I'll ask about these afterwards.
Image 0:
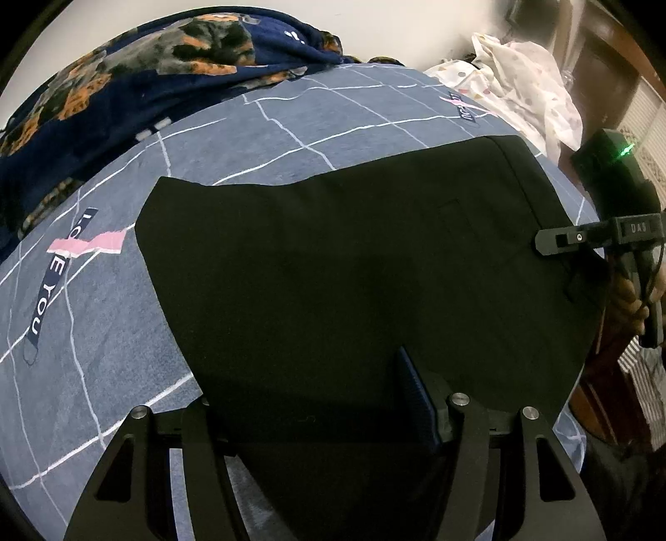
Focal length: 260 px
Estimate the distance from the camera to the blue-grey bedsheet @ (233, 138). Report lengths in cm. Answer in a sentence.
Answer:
Seen from the camera, the blue-grey bedsheet @ (233, 138) lies at a depth of 21.2 cm.
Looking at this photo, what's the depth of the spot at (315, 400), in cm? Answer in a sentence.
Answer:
The camera's distance to the spot at (315, 400) comes out to 10.2 cm.
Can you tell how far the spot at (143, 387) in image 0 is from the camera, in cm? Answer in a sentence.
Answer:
The spot at (143, 387) in image 0 is at a depth of 10.5 cm.
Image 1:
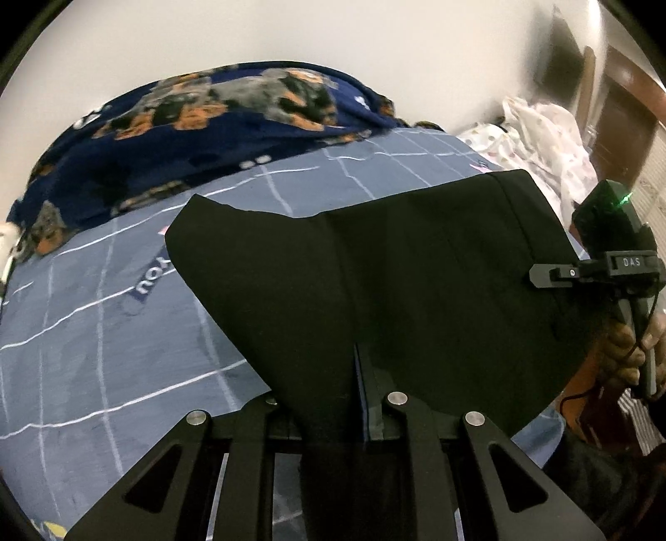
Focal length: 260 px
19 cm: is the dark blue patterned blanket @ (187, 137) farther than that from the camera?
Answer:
yes
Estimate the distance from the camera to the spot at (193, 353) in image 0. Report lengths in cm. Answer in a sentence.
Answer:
The spot at (193, 353) in image 0 appears at a camera distance of 10.3 cm.
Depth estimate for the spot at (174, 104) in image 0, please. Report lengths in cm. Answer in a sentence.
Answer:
Looking through the camera, the spot at (174, 104) in image 0 is about 20.8 cm away.
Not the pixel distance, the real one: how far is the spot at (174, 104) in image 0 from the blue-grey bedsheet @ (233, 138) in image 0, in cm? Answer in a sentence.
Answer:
The real-world distance between the spot at (174, 104) in image 0 and the blue-grey bedsheet @ (233, 138) in image 0 is approximately 11.6 cm.
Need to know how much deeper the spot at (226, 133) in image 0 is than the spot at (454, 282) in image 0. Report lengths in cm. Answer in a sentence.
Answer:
Behind the spot at (454, 282) in image 0, at a greater camera distance, sits the spot at (226, 133) in image 0, by 8.2 cm.
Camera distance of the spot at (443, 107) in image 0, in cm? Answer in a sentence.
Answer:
The spot at (443, 107) in image 0 sits 32.6 cm from the camera.
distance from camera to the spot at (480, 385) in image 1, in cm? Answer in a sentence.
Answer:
In camera coordinates, the spot at (480, 385) in image 1 has a depth of 12.0 cm.
